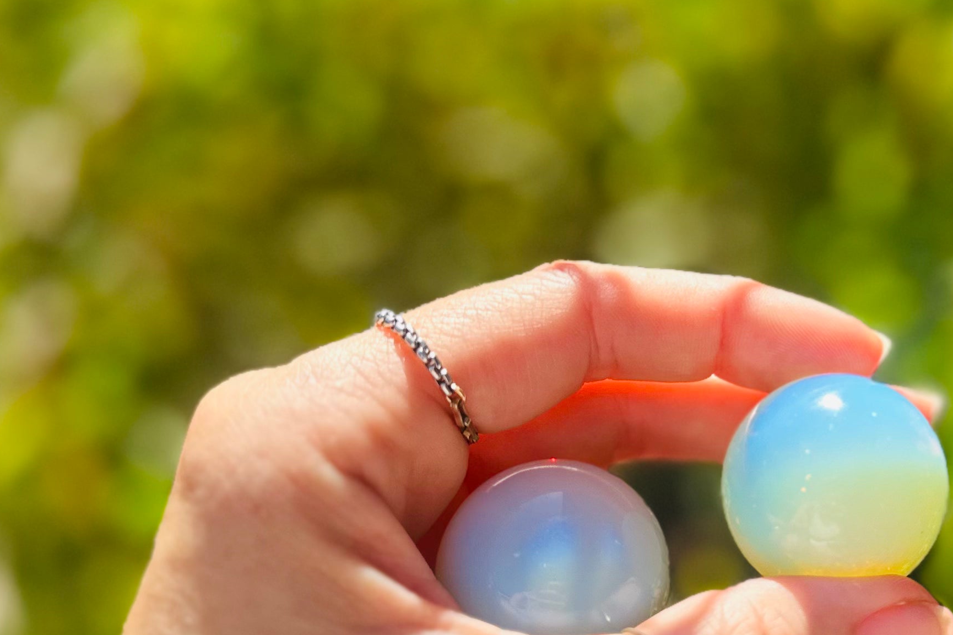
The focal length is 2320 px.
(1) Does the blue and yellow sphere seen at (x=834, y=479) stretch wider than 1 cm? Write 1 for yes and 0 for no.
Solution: 1
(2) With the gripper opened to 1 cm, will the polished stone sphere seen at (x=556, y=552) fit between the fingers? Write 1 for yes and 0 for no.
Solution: 0
